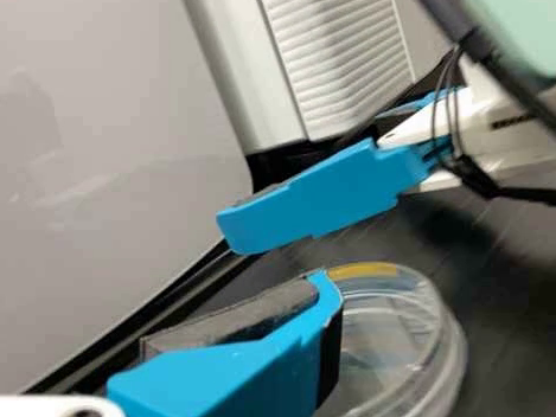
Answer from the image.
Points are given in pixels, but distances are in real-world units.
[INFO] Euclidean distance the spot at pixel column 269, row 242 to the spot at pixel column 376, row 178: 2.5 inches
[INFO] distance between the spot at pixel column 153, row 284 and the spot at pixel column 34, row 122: 4.6 inches
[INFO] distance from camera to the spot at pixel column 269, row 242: 10.5 inches
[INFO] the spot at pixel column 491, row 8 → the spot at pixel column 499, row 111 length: 3.4 inches
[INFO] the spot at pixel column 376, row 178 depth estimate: 9.3 inches
